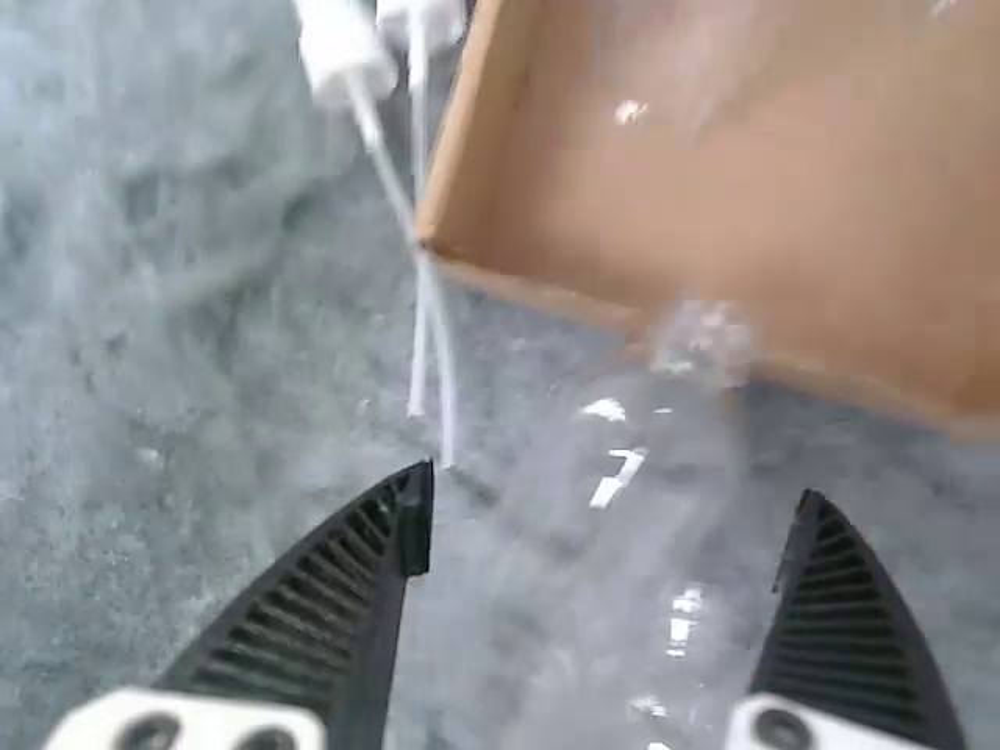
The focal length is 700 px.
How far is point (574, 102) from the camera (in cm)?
21.0
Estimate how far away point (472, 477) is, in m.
0.204
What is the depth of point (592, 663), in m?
0.199
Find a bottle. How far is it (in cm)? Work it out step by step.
Position in the image: (616, 636)
Endpoints: (496, 523), (748, 527)
Span in pixels = sqrt((748 - 496)^2 + (527 - 523)^2) = 252 px
Physical span: about 7.1 cm
Distance from the camera = focal length * physical span / span in pixels = 700 * 7.1 / 252 = 19.7 cm
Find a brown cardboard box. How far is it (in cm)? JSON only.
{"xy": [783, 157], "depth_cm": 20.5}
